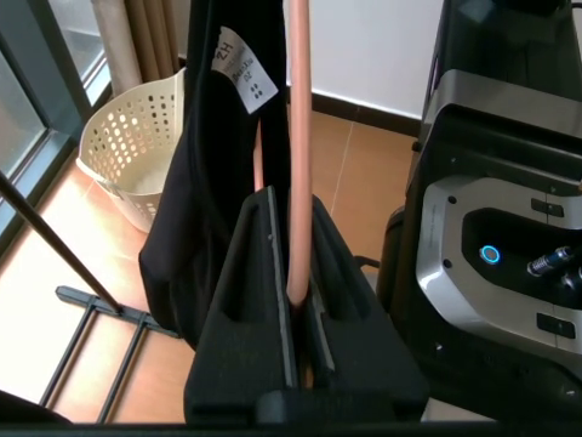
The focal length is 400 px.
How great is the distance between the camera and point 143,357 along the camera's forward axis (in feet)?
3.55

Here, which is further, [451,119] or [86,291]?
[86,291]

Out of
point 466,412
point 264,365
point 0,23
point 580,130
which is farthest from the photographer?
point 0,23

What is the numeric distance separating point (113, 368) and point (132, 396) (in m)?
0.10

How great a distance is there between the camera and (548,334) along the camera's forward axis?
302mm

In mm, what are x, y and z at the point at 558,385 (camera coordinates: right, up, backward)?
(189, -119, -297)

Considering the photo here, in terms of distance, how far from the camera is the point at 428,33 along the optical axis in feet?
4.00

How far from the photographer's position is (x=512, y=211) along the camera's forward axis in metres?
0.35

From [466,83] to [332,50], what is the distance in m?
1.05

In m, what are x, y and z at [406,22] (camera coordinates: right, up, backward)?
(0.342, 0.587, -1.207)

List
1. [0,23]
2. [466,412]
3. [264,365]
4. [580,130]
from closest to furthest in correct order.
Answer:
[264,365] → [466,412] → [580,130] → [0,23]

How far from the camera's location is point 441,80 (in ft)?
1.37

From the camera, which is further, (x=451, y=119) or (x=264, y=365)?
(x=451, y=119)

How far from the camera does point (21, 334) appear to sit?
1.06 metres

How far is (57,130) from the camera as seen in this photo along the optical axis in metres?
1.35

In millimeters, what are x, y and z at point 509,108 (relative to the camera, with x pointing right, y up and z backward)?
(207, 105, -395)

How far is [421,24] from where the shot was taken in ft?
3.95

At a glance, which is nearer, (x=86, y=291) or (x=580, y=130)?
(x=580, y=130)

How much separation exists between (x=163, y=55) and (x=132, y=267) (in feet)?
2.40

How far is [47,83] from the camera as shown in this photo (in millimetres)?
1163

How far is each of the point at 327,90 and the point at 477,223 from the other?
1249 mm

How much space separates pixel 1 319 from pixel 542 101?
1350mm

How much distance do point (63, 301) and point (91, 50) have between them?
3.160ft
